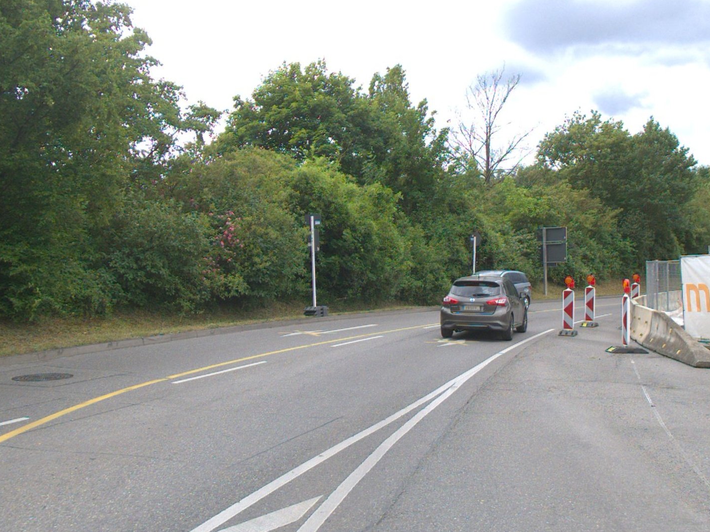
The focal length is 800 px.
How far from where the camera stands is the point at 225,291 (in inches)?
886

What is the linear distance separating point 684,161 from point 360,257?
33.9 m

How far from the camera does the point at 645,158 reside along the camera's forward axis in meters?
53.0

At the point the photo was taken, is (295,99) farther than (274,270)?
Yes

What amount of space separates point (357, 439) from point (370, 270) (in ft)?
72.0

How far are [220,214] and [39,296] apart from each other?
781 cm

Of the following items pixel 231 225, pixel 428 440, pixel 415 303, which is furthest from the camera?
pixel 415 303

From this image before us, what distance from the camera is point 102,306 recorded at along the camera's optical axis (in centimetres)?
1979

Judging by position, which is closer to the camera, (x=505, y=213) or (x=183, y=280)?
(x=183, y=280)

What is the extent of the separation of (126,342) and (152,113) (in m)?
11.0

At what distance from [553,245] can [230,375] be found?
33.6 m

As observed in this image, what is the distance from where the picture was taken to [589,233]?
172ft

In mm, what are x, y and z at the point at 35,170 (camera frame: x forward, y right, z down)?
(16519, -6478, -1848)

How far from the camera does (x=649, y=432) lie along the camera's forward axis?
8.00 m

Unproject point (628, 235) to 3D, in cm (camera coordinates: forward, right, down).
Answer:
(5295, 1818, -193)

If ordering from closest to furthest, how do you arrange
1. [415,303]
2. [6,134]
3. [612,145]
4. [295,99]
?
[6,134] → [415,303] → [295,99] → [612,145]

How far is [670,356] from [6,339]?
13.4m

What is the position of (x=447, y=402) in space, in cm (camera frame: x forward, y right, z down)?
(1009, 116, 164)

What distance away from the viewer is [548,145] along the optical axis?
57324mm

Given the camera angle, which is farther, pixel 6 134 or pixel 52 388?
pixel 6 134

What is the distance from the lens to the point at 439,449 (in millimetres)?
7144

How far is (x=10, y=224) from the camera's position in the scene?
55.9 feet

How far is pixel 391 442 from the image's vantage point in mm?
7414
